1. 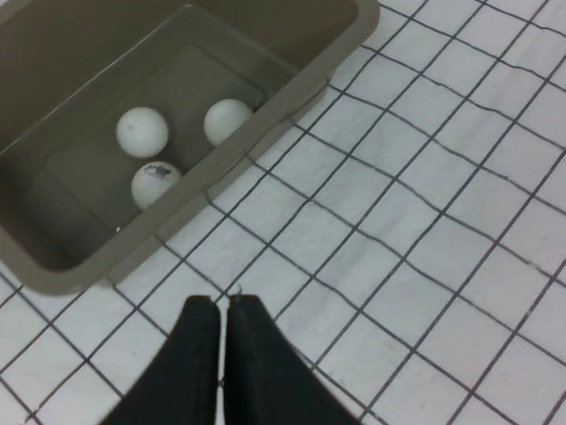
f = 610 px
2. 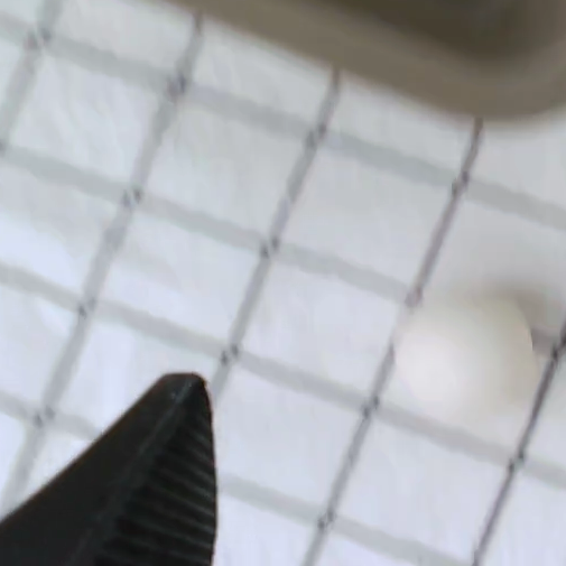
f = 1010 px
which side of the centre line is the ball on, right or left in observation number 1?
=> left
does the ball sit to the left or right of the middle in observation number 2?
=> right
